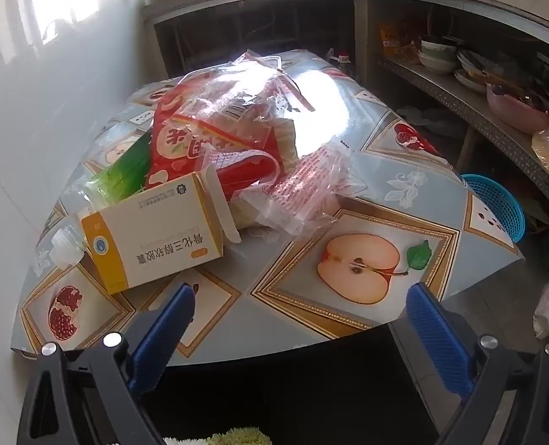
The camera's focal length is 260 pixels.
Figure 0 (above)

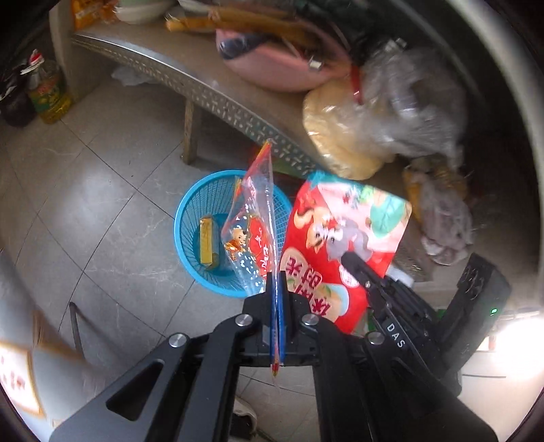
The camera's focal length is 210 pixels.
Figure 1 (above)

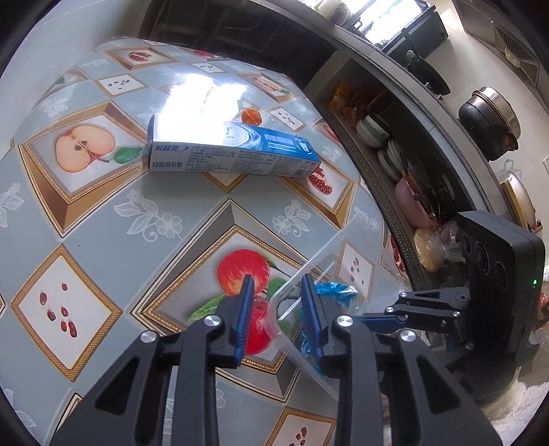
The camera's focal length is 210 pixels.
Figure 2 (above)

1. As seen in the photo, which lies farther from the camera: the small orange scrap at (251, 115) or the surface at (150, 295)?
The small orange scrap at (251, 115)
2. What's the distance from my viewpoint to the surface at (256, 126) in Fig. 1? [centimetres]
31.0 centimetres
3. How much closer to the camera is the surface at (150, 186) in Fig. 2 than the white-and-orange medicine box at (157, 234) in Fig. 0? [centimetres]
3.9 centimetres
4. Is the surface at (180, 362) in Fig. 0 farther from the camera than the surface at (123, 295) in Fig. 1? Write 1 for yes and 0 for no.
0
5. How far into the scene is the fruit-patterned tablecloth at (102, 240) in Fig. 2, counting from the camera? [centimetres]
11.5 centimetres
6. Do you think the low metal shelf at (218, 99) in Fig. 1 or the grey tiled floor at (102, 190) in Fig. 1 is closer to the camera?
The low metal shelf
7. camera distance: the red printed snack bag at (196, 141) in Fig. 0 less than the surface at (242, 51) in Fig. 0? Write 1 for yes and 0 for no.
1
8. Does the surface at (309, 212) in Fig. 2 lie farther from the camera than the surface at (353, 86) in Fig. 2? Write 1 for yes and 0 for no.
0
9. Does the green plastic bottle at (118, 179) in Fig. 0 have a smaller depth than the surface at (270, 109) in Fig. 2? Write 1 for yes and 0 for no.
1
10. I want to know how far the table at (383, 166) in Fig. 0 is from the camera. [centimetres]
27.1 centimetres
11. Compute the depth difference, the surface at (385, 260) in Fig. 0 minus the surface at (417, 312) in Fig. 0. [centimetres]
10.7 centimetres
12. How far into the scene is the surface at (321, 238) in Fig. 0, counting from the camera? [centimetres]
22.5 centimetres
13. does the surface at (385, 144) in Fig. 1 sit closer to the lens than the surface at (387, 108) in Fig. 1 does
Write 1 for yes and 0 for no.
0
